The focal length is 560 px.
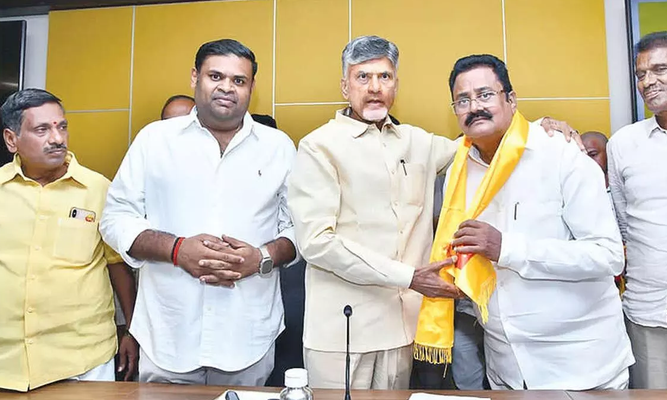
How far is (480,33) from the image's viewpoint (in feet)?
11.7

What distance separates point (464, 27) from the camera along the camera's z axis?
359 centimetres

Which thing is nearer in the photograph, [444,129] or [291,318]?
[291,318]

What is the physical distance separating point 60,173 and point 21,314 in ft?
1.84

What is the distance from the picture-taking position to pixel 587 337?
182cm

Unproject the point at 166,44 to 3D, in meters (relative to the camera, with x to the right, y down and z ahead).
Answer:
(-1.13, -1.05, 3.77)

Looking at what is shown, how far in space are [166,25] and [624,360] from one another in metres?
3.31

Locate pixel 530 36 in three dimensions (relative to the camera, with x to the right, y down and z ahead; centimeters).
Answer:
(124, -103, 355)

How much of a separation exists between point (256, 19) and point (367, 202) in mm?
2176

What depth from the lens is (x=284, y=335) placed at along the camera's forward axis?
8.51ft

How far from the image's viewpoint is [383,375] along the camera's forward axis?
198cm

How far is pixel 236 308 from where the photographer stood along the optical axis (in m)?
2.07

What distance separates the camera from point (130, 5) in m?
3.84

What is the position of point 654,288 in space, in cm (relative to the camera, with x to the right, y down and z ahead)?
(127, 35, 221)

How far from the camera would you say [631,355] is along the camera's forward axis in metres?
1.88

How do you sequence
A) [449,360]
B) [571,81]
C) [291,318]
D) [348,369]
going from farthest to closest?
1. [571,81]
2. [291,318]
3. [449,360]
4. [348,369]

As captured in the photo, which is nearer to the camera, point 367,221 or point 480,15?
point 367,221

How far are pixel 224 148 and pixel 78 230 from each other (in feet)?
2.14

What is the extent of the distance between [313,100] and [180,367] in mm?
2115

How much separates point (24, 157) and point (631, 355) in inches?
92.4

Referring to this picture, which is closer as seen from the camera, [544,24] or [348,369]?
[348,369]

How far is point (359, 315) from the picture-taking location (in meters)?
1.96

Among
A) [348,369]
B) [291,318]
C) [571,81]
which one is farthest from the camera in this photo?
[571,81]
